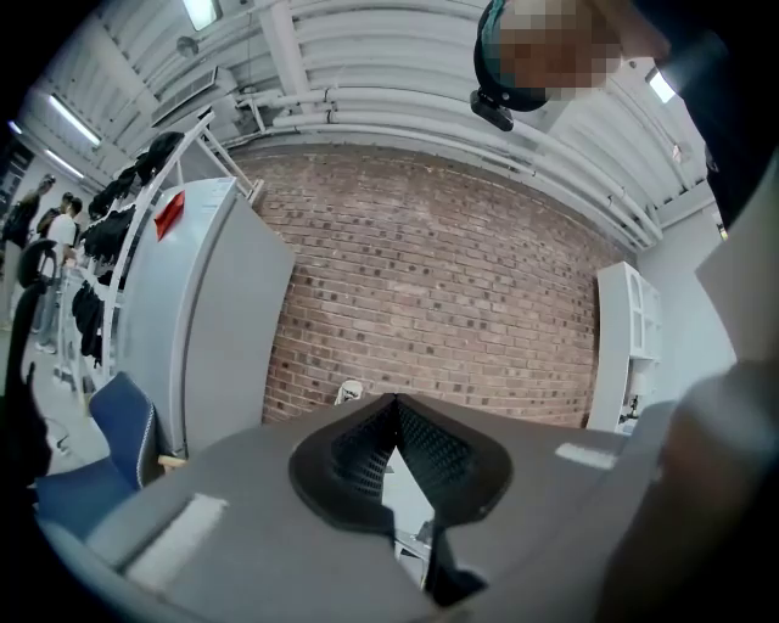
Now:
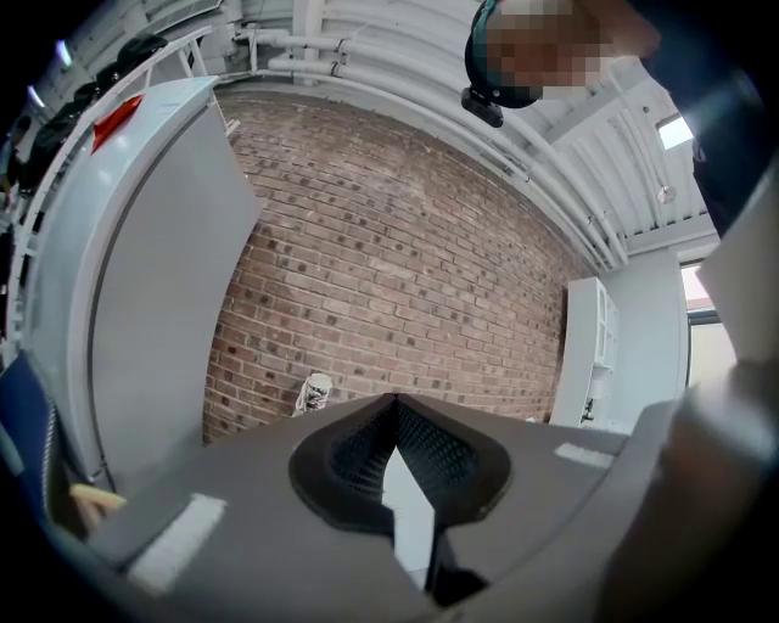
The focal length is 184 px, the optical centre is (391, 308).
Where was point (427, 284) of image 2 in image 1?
[441, 297]
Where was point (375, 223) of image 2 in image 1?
[389, 251]
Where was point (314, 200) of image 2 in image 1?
[336, 240]
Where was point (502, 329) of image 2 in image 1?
[523, 330]
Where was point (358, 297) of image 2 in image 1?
[381, 316]
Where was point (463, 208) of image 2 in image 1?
[469, 219]
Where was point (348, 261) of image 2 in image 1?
[370, 286]
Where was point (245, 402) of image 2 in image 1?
[296, 405]
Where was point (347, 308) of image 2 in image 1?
[372, 326]
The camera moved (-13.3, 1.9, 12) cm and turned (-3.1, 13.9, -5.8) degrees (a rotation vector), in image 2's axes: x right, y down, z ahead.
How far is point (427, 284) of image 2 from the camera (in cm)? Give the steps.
In image 1: (441, 297)
Lens distortion: small
Without the rotation = (441, 297) rotated by (3.1, -13.9, 5.8) degrees = (397, 290)
Disparity in x = 397 − 427 = -30 px
Pixels from centre = 397 − 391 = 6 px
Depth = (focal length × move right − pixels from centre × move ahead) ÷ disparity = (184 × (-13.3) − 6 × 12) ÷ (-30) = (-2447.2 − 72) ÷ (-30) = -2519.2 ÷ (-30) = 84.0 cm
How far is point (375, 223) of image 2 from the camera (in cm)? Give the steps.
In image 1: (389, 251)
Lens distortion: small
Without the rotation = (389, 251) rotated by (3.1, -13.9, 5.8) degrees = (350, 236)
Disparity in x = 350 − 375 = -25 px
Pixels from centre = 350 − 391 = -41 px
Depth = (focal length × move right − pixels from centre × move ahead) ÷ disparity = (184 × (-13.3) − (-41) × 12) ÷ (-25) = (-2447.2 − (-492)) ÷ (-25) = -1955.2 ÷ (-25) = 78.2 cm
